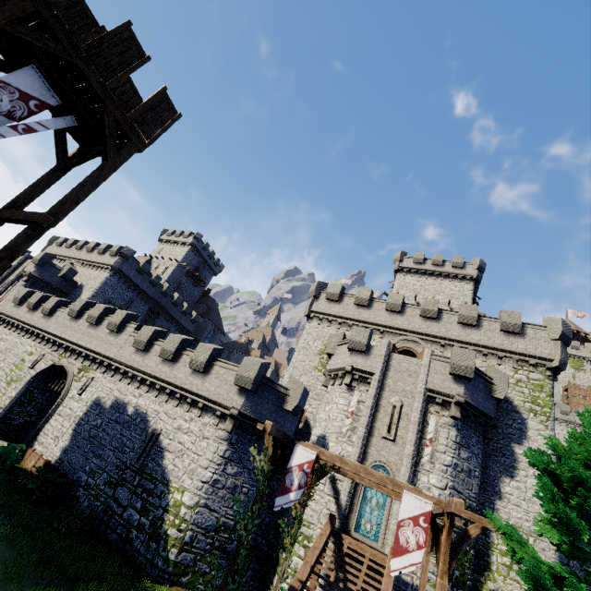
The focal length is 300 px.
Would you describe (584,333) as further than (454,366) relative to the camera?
Yes

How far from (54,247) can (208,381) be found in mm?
49158

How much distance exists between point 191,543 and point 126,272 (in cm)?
3802

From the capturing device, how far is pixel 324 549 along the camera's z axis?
14.0m

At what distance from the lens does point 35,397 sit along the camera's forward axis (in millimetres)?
25484

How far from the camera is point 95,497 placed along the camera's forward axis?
17.7 m

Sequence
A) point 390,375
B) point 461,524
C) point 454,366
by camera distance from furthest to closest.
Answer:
point 390,375, point 454,366, point 461,524

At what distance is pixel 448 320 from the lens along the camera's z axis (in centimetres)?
2541

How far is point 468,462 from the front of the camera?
18.0 meters

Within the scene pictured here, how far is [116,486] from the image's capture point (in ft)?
58.1

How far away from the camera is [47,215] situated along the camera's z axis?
8242 millimetres

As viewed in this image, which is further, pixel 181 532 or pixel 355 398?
pixel 355 398

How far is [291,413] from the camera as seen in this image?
19359 millimetres

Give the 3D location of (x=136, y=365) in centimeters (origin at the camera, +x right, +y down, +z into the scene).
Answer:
(-1194, 523, 2216)

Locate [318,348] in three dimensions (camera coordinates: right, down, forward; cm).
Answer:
(212, 498, 2769)

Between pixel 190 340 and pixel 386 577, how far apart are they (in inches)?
696

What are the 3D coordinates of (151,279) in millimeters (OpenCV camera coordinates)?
(-23021, -2591, 47375)

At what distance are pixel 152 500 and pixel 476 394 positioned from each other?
2071 cm

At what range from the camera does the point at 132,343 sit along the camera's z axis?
77.5ft

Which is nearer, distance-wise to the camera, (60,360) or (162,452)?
(162,452)

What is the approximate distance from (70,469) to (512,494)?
92.0 ft

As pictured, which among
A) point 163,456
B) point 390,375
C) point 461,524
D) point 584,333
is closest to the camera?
point 461,524

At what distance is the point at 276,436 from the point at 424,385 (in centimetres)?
1290
